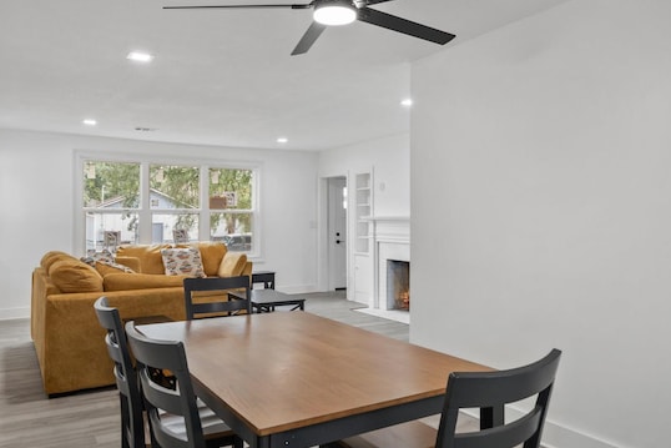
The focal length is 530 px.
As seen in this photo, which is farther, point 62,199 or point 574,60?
point 62,199

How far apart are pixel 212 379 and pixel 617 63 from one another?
2.41m

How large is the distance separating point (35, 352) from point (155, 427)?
436 centimetres

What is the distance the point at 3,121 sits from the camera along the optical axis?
644cm

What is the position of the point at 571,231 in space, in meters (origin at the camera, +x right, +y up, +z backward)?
(1.28, -0.04, -2.83)

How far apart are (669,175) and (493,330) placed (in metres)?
1.36

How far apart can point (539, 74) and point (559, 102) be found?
0.23m

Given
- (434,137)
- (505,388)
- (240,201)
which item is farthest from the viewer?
(240,201)

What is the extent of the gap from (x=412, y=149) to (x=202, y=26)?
1.65m

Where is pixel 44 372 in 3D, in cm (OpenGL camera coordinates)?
(-210, -107, -390)

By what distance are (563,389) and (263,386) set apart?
2017 millimetres

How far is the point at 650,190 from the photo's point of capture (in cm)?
247

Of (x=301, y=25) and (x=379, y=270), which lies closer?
(x=301, y=25)

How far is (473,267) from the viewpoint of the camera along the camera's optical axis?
11.2 feet

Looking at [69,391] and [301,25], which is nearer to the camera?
[301,25]

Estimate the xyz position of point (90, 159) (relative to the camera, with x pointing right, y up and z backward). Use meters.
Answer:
(-3.44, 0.91, -7.50)

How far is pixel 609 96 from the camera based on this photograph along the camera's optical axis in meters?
2.64

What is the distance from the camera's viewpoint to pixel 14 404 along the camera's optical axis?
12.2 ft

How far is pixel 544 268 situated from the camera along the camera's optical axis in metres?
2.97

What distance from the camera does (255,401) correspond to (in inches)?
55.2

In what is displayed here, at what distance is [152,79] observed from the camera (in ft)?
14.7

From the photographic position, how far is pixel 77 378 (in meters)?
3.94

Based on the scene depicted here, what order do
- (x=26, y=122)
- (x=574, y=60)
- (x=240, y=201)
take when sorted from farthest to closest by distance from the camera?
(x=240, y=201) > (x=26, y=122) > (x=574, y=60)
